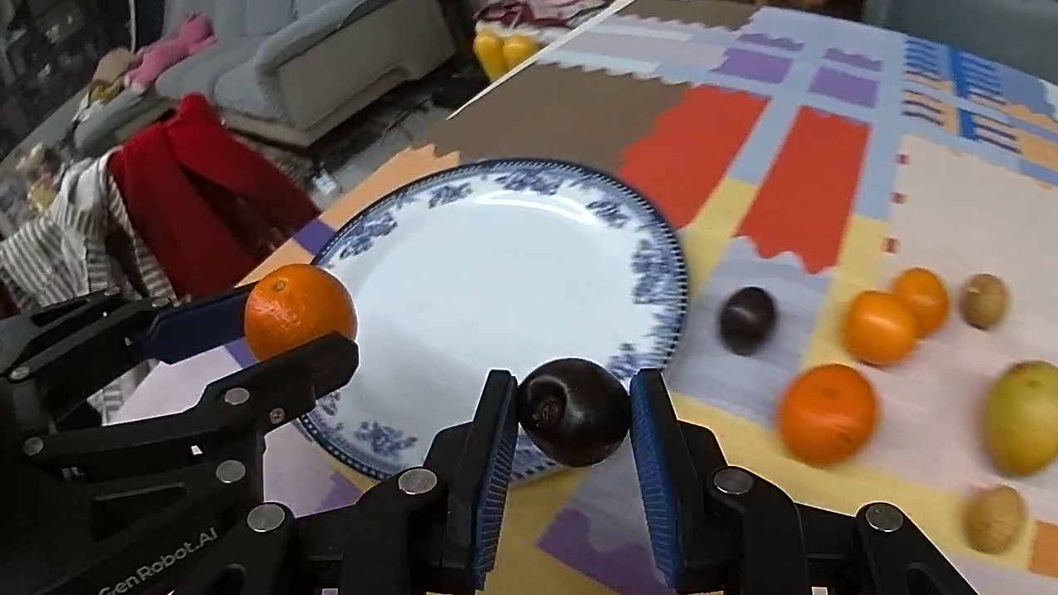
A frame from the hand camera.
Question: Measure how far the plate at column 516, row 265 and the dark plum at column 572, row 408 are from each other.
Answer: About 17.7 cm.

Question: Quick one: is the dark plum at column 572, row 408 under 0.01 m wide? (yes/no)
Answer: no

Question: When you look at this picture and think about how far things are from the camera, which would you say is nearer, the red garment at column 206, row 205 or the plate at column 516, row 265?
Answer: Going with the plate.

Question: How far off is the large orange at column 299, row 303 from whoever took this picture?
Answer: The large orange at column 299, row 303 sits about 15.2 cm away.

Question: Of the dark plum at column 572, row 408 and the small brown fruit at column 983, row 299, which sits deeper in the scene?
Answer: Farther: the small brown fruit

